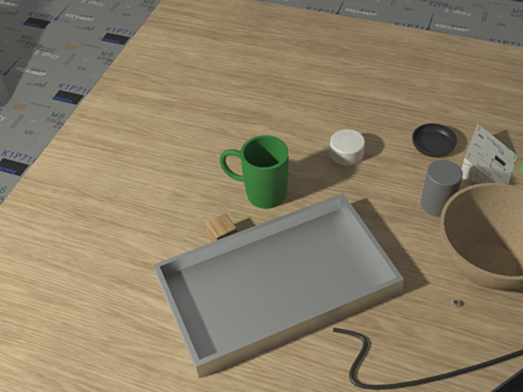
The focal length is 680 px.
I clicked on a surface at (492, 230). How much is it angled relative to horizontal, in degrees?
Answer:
56 degrees.
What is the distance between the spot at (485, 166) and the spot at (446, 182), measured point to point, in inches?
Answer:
5in.
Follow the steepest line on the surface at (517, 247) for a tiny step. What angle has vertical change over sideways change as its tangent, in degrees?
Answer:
55 degrees.
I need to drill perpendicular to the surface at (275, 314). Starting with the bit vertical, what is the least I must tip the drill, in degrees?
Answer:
0 degrees.
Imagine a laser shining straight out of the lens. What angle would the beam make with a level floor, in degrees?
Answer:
49 degrees.
